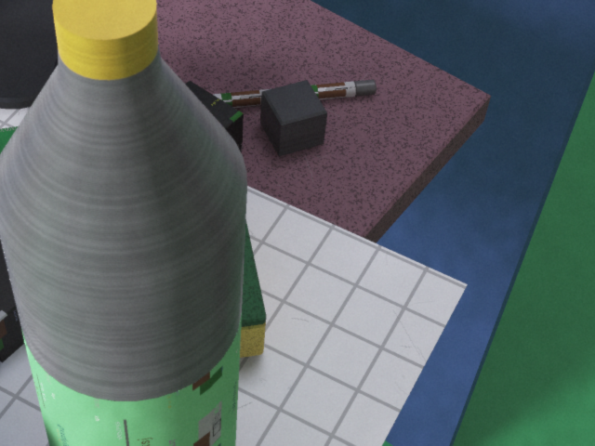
- The spot at x=243, y=393 closer than the bottle seen at x=125, y=241?
= No.
- Tell me how far it is between the block seen at x=293, y=117 and the bottle seen at x=125, y=241. Use cm. Round it. Digits only.
= 35
- Please compare the spot at x=19, y=1 and the spot at x=511, y=218 and say which is nearer to the camera.
= spot at x=19, y=1
- The block seen at x=293, y=117 or the spot at x=61, y=41: which one is nearer the camera?
= spot at x=61, y=41
- what depth is the spot at x=168, y=253 at
Use cm. Round it. Digits only.
= 36
- What's the camera's distance to the spot at x=218, y=307, in cm? Round it. Digits only.
= 40
